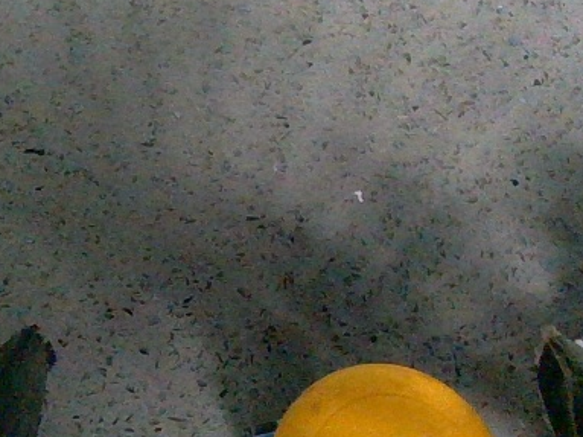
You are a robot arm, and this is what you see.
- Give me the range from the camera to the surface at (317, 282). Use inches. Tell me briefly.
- Measured from the camera, the surface at (317, 282) is 7.0 in away.
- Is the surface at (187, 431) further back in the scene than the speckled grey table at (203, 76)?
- No.
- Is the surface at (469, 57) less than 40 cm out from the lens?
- Yes.
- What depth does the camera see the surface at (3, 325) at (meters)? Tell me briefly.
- The camera is separated from the surface at (3, 325) by 0.163 m.
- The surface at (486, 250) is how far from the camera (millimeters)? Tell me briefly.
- From the lens, the surface at (486, 250) is about 187 mm away.
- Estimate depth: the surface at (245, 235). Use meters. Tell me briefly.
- From the viewpoint of this photo, the surface at (245, 235) is 0.182 m away.
